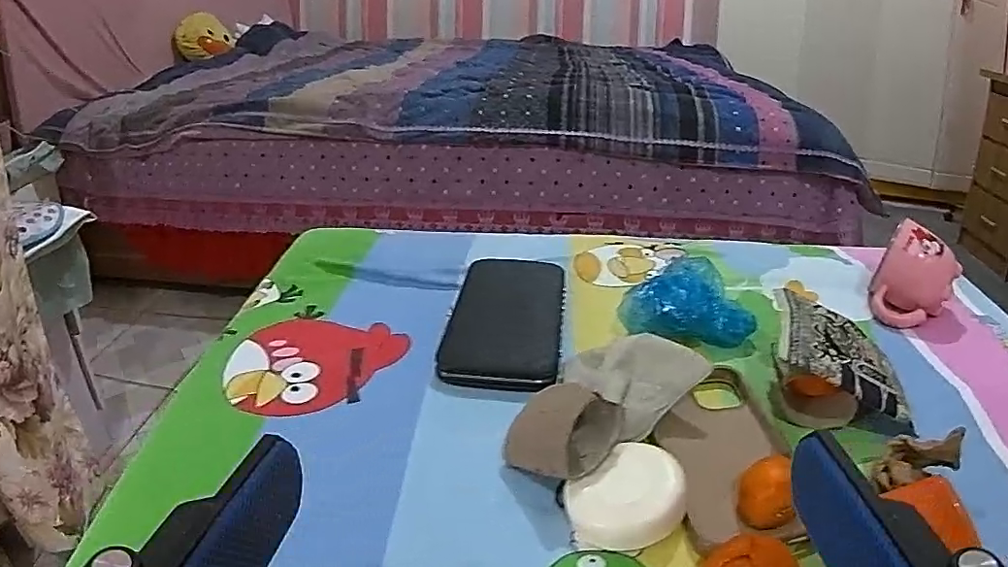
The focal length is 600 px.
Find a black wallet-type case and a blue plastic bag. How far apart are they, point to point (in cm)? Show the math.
Black wallet-type case: pixel (506, 317), depth ≈ 43.0 cm
Blue plastic bag: pixel (685, 305), depth ≈ 40.8 cm
Difference in the image plane ≈ 12.5 cm
Depth difference = 43.0 - 40.8 = 2.2 cm
Distance = √(difference in the image plane² + depth difference²) = √(12.5² + 2.2²) = 12.7 cm
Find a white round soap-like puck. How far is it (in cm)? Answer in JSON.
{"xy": [631, 502], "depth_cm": 26.7}
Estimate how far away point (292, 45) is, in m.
2.454
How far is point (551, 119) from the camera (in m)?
1.202
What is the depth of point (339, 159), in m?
1.221
